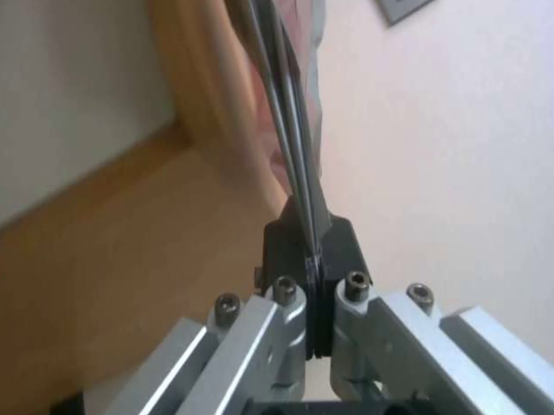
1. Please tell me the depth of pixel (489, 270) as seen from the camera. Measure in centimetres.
About 35.6 cm
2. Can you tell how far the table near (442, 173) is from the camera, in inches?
About 15.5 in
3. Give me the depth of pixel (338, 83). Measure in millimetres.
About 451 mm
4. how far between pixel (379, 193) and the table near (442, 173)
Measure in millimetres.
About 85 mm
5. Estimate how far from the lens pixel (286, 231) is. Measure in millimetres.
About 121 mm
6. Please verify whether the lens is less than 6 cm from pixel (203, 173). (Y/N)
N
